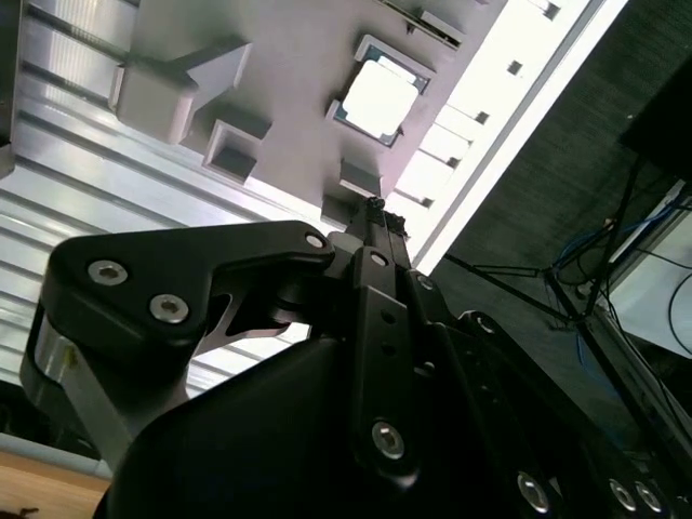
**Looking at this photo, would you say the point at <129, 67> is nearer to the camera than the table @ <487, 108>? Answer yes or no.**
Yes

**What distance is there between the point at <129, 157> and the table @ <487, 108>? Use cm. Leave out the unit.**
28.7

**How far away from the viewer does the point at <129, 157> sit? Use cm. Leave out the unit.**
35.0

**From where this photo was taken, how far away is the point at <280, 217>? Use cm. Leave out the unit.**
37.7

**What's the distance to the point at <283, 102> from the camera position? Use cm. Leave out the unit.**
31.7

